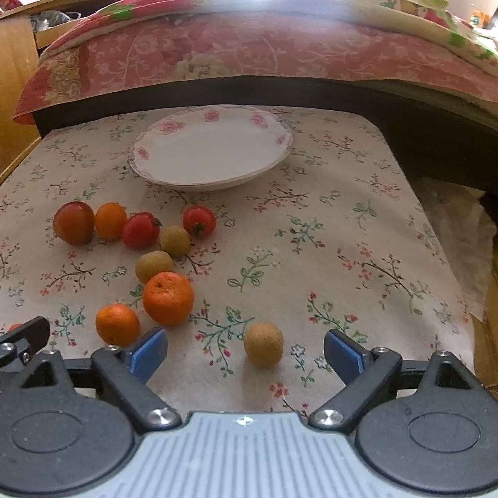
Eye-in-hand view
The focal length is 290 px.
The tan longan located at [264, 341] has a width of 2.4 cm.
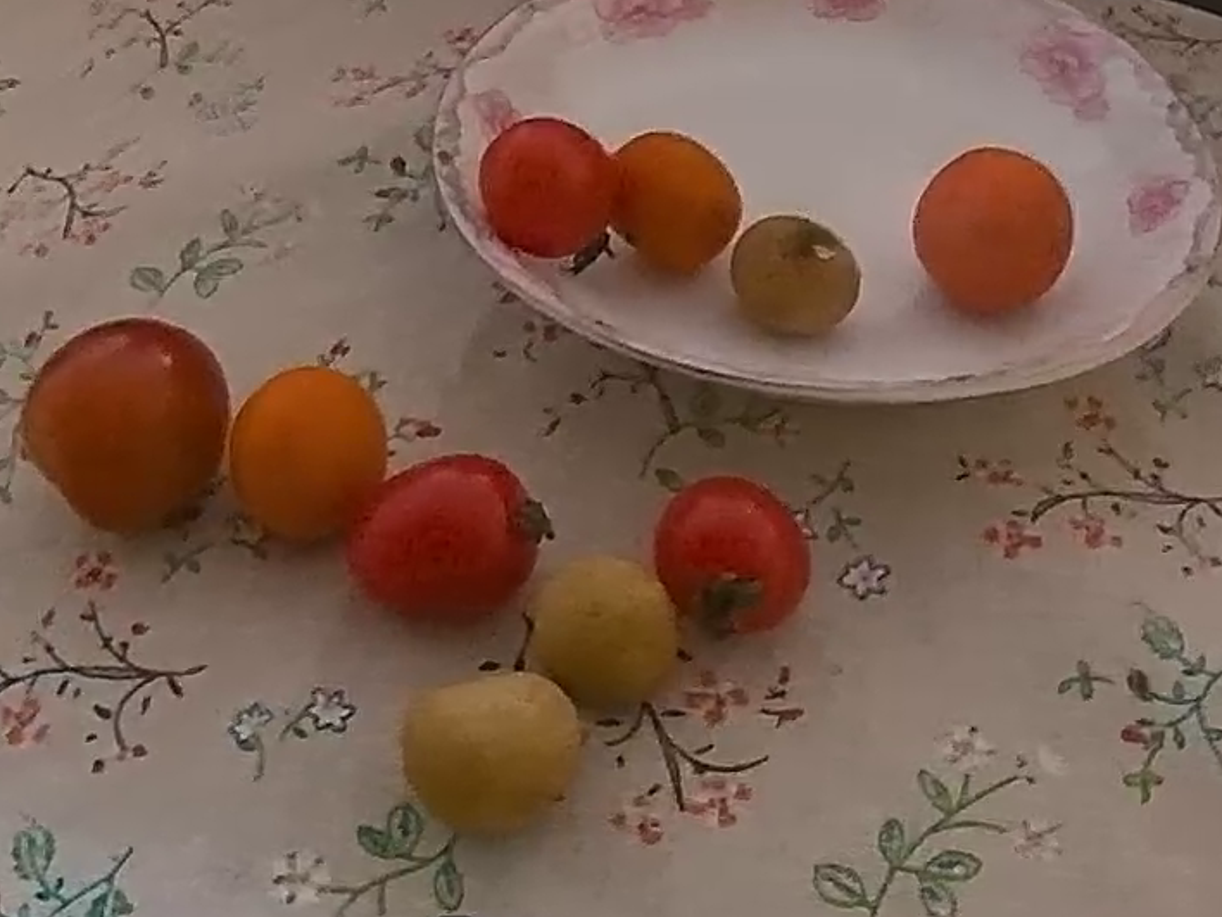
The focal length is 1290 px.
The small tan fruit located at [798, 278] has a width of 2.7 cm.
